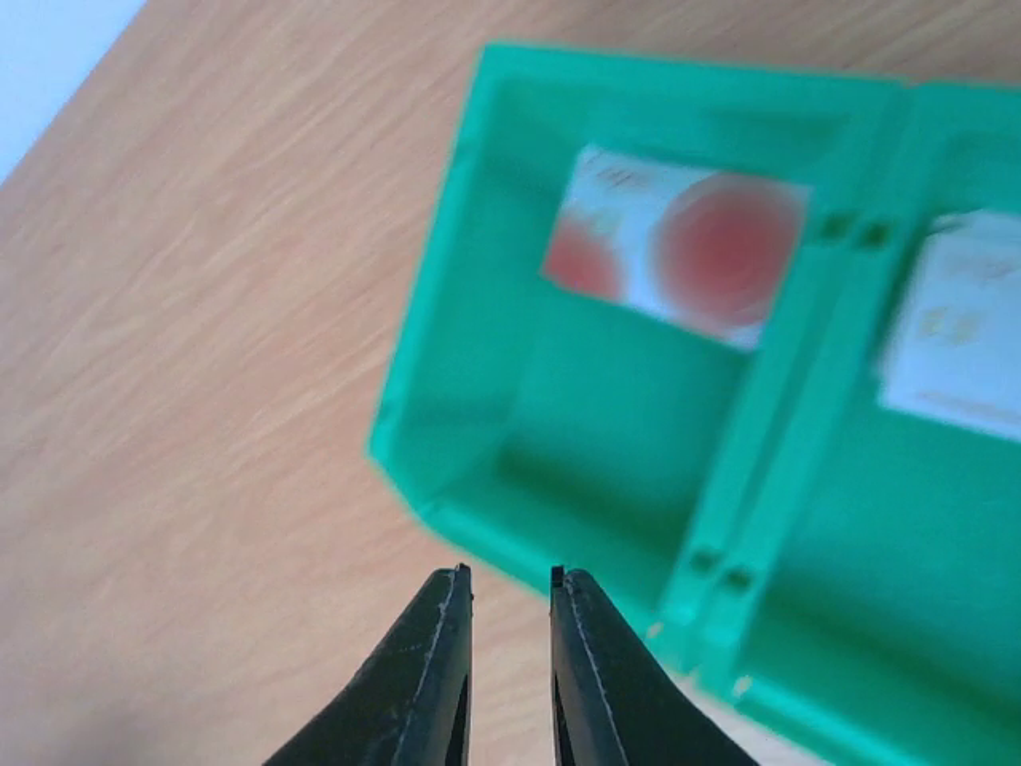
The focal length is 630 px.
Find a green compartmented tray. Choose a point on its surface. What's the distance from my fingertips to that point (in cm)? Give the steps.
Where the fingertips would meet: pixel (510, 600), depth ≈ 9.5 cm
Green compartmented tray: pixel (731, 487), depth ≈ 15.7 cm
Forward = object depth - fingertip depth = 15.7 - 9.5 = 6.2 cm
Right of the fingertips ≈ 5.6 cm
Down from the fingertips ≈ -0.7 cm
Distance = √(forward² + right² + down²) = √(6.2² + 5.6² + (-0.7)²) = 8.4 cm
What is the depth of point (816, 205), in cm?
14.9
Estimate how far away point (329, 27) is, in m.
0.334
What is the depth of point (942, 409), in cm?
18.2
